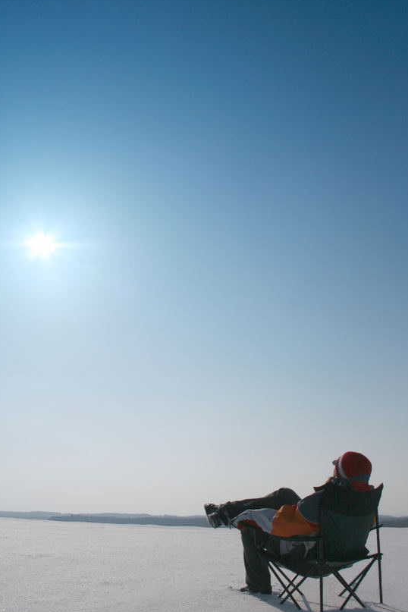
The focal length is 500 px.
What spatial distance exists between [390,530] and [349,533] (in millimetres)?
8079

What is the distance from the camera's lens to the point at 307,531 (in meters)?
4.10

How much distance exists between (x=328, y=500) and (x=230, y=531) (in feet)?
29.2

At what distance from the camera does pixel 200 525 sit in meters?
14.4

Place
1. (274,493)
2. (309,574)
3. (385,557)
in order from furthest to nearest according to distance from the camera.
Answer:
(385,557), (274,493), (309,574)

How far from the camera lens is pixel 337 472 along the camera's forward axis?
4.39 m

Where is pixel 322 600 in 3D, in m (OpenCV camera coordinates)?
(1.01, 2.53, 4.13)

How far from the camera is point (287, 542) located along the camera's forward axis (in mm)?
4353

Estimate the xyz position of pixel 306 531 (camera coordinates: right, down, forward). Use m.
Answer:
(0.86, 1.92, 4.10)

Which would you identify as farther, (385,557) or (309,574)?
(385,557)

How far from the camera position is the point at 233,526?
4860 millimetres

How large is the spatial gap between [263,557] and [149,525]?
977 cm

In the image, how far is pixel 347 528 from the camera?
418cm

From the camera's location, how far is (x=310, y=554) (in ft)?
13.6

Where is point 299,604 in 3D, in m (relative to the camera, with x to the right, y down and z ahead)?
(0.86, 2.71, 4.35)

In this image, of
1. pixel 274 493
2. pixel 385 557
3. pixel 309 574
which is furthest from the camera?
pixel 385 557

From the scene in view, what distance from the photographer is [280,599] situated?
450 cm

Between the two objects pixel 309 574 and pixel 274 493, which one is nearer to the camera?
pixel 309 574

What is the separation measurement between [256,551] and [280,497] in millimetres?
626

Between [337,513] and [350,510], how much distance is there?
0.13 m

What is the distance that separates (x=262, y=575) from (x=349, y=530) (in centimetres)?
105

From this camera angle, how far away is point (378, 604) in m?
4.35
